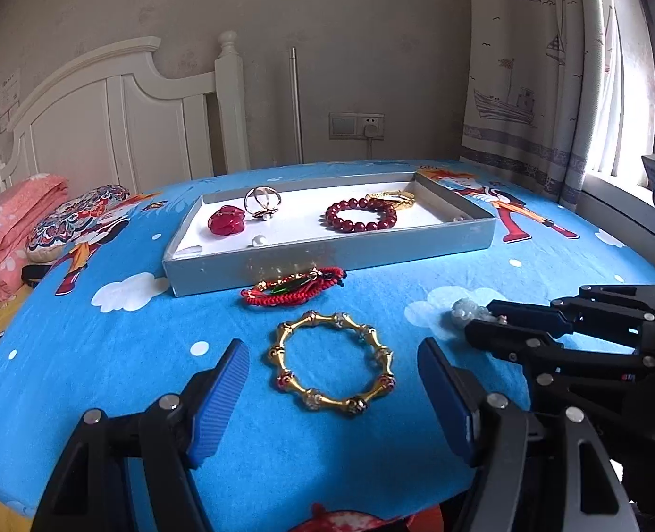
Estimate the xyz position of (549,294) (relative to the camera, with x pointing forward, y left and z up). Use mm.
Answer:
(190, -185, -23)

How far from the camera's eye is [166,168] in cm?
84.7

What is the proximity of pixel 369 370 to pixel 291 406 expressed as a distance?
0.046m

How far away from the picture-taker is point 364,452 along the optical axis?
0.108m

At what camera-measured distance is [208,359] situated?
15.8cm

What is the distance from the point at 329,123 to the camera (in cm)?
85.1

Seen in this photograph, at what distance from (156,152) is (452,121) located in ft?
3.324

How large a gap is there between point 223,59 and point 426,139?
700mm

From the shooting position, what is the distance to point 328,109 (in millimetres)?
828

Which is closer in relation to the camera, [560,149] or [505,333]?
[505,333]

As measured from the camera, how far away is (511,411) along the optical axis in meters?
0.062

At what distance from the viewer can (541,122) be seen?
1.575 ft

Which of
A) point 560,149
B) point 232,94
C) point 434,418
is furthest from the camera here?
point 232,94

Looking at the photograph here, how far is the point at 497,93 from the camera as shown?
1.705 ft

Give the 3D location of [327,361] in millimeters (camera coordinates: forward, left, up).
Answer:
(156, 0, -53)

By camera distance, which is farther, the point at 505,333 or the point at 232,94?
the point at 232,94

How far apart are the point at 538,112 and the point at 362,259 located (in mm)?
655

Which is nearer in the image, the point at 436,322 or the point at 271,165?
the point at 436,322

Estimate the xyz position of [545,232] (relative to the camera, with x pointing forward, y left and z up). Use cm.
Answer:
(29.4, -27.7, 4.4)

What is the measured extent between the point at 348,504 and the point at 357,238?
0.571 feet

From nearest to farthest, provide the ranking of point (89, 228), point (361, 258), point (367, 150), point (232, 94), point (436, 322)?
1. point (436, 322)
2. point (361, 258)
3. point (89, 228)
4. point (232, 94)
5. point (367, 150)

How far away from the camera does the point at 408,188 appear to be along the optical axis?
1.270 feet

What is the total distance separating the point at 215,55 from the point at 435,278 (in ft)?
3.138
